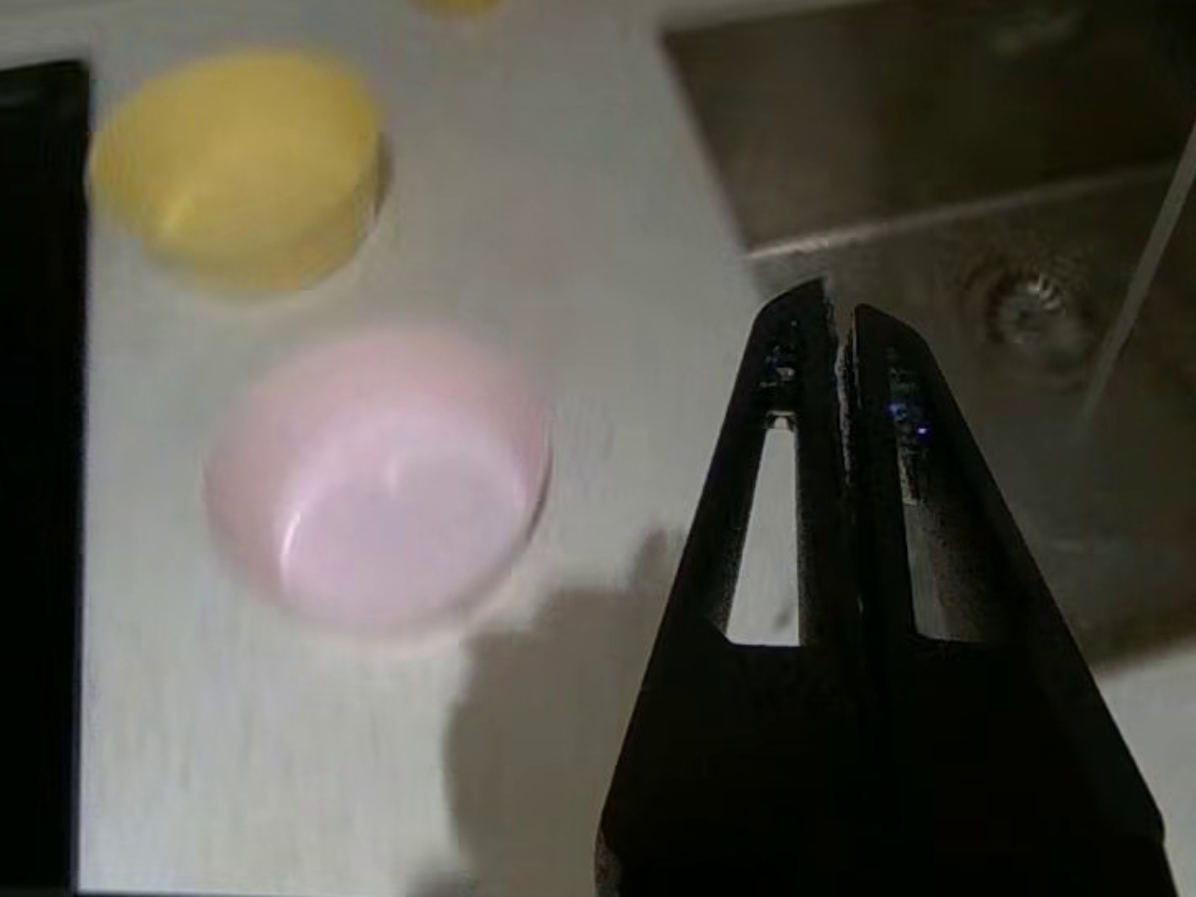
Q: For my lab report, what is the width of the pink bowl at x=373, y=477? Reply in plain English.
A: The pink bowl at x=373, y=477 measures 11.4 centimeters across.
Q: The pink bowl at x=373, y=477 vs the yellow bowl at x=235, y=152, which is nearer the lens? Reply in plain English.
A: Of the pink bowl at x=373, y=477 and the yellow bowl at x=235, y=152, the lower depth value goes to the pink bowl.
